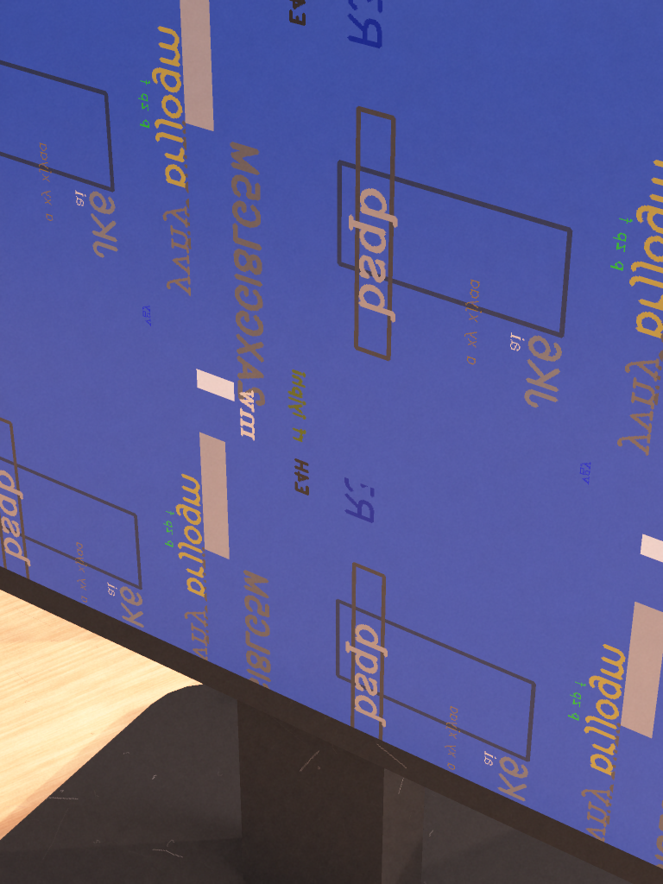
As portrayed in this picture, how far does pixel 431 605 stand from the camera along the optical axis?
1.694ft

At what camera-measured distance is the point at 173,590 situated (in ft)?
1.893

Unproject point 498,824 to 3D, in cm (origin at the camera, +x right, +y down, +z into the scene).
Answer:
(5.9, 13.4, 66.9)

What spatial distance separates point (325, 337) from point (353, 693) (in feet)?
0.384

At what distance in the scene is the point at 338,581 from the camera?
1.748 feet

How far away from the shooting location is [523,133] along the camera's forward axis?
1.400ft

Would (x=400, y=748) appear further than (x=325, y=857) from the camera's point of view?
No

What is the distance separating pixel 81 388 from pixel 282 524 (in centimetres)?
7.4

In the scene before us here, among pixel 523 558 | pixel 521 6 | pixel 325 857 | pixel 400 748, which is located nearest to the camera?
pixel 521 6

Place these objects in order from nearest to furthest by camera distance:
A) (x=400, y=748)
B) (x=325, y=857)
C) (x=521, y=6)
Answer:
(x=521, y=6) < (x=400, y=748) < (x=325, y=857)

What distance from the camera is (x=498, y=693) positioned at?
0.518 meters

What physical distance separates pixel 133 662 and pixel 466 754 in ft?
0.813

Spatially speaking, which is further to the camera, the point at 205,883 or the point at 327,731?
the point at 205,883

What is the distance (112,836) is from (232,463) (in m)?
0.190

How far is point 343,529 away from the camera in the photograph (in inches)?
20.54

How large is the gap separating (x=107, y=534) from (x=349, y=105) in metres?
0.185

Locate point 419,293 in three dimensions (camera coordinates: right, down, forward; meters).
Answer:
(0.022, -0.036, 0.466)

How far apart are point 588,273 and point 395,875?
254 millimetres

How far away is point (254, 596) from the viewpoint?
0.557 m

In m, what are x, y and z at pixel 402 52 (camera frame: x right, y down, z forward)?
(0.016, -0.089, 0.435)

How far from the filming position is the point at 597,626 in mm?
485

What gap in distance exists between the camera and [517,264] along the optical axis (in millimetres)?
445
